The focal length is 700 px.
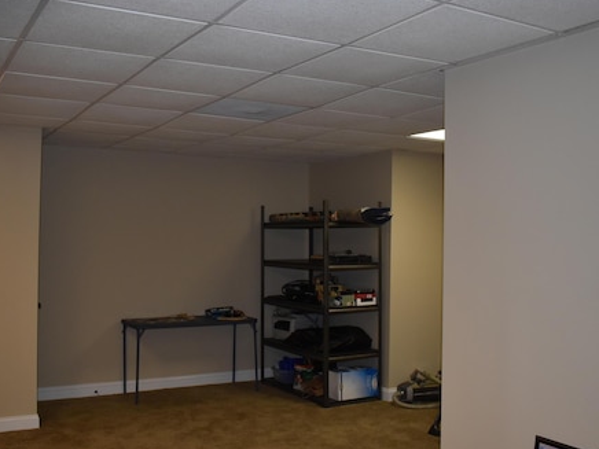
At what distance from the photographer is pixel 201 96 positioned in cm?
404

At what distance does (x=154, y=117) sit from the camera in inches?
186

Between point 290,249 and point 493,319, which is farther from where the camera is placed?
point 290,249

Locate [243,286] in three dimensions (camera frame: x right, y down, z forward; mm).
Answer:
(-575, 639, 7198)

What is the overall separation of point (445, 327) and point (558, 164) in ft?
3.19

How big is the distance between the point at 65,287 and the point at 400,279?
120 inches

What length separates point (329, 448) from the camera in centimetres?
493

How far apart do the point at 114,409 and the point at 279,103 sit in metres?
3.18

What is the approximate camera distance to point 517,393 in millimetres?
2986

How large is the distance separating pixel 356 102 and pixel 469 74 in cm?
102

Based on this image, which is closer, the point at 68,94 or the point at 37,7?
the point at 37,7

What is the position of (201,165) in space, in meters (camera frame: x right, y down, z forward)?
(-0.98, -0.59, 6.96)

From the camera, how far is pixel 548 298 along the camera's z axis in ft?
9.32

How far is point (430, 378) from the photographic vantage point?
6.35 meters

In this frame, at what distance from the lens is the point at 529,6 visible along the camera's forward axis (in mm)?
2430

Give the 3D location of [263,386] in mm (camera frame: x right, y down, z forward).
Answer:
(-359, 1595, 6865)

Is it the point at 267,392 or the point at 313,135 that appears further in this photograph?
the point at 267,392

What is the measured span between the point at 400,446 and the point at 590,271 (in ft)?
8.93

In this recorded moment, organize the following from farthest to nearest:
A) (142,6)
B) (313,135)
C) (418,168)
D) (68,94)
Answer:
1. (418,168)
2. (313,135)
3. (68,94)
4. (142,6)

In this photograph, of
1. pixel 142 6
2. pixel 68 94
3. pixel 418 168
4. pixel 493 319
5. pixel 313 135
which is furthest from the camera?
pixel 418 168

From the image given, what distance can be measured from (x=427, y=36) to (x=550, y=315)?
4.04 ft

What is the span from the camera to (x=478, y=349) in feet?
10.4

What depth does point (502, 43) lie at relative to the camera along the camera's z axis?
114 inches
